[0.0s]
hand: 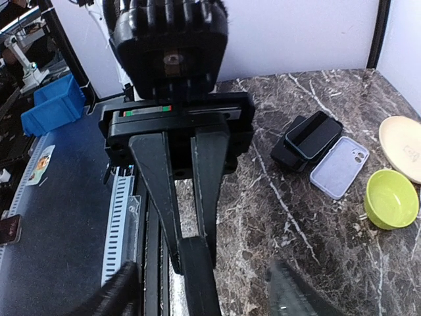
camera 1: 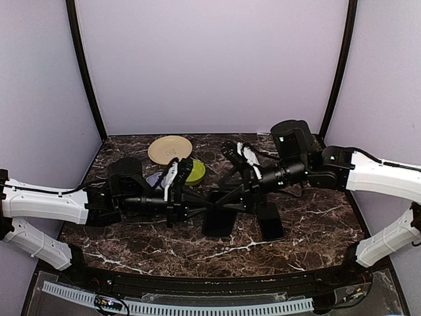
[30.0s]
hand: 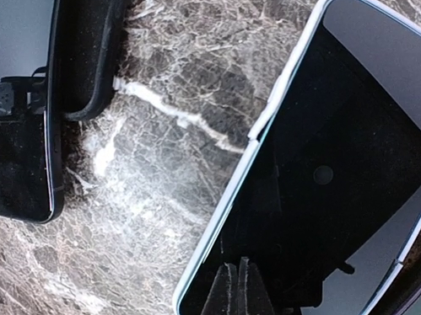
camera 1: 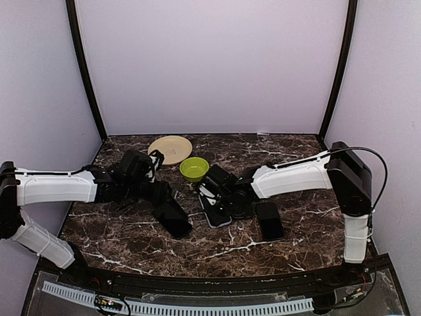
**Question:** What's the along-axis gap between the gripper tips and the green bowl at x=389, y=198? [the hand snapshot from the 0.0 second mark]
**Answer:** Around 19.5 cm

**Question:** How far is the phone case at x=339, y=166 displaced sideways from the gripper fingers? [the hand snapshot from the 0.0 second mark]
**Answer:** Right by 26.6 cm

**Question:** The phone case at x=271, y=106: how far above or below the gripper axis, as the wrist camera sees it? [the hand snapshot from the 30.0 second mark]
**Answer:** Up by 5.3 cm

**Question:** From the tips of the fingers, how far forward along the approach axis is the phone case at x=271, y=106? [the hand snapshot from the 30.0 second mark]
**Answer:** Around 2.6 cm

